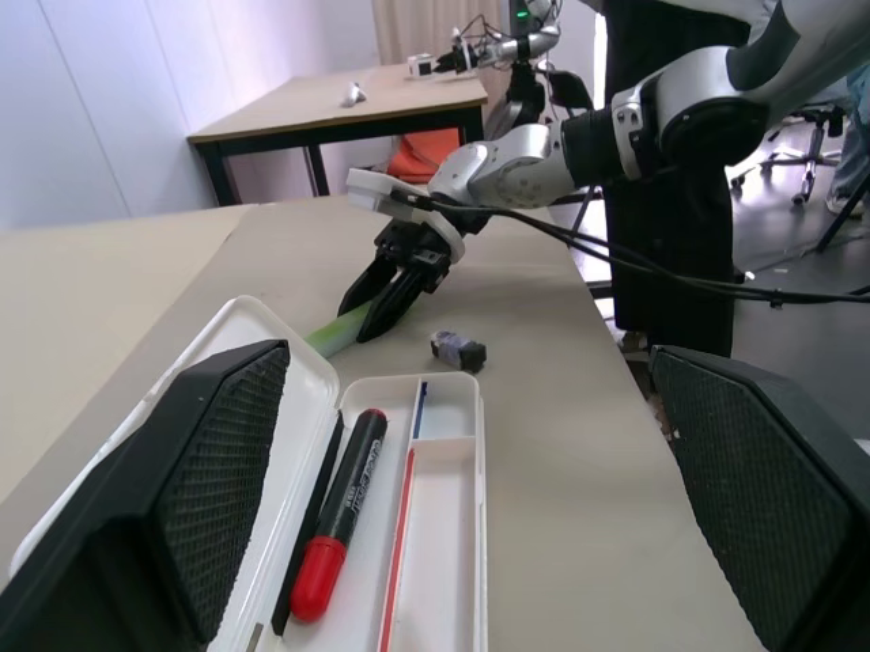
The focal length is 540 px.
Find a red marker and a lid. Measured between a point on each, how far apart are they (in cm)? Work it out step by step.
Red marker: pixel (328, 549), depth ≈ 22.1 cm
Lid: pixel (242, 322), depth ≈ 27.6 cm
Gap across the image ≈ 11.0 cm
Depth gap = 27.6 − 22.1 = 5.5 cm
Straight-line distance = √(gap across the image² + depth gap²) = √(11.0² + 5.5²) = 12.3 cm
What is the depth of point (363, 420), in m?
0.281
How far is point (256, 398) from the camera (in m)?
0.087
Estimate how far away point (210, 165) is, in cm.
132.7
